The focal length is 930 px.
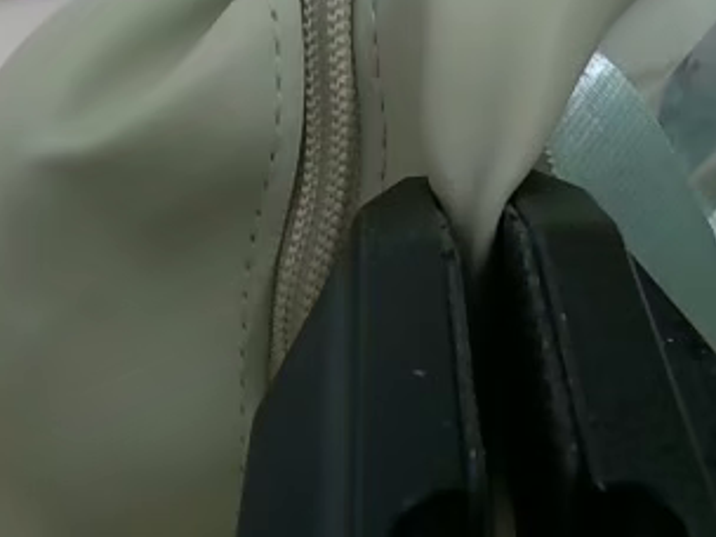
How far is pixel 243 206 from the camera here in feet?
0.34

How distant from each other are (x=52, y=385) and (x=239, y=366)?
2.2 centimetres

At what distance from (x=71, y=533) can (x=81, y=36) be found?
0.195 feet

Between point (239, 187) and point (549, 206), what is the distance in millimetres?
37

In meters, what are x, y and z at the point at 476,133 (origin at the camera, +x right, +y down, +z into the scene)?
(0.012, -0.014, 0.091)

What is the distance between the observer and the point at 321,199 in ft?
0.34

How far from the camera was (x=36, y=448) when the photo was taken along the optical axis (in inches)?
4.42

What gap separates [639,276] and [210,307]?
52mm

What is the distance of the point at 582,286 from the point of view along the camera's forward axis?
0.07 meters

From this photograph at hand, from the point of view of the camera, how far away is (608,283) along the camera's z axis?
7.1cm

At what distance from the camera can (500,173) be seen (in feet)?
0.29

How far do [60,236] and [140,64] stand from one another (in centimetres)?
2.2

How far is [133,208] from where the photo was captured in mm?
105

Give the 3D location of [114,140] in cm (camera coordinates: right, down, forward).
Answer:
(-2.7, -1.4, 10.2)

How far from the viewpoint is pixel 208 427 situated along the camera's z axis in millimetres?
109

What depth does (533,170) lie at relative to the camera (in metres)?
0.09

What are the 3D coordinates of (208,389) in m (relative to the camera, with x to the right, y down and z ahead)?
(-0.017, 0.014, 0.109)
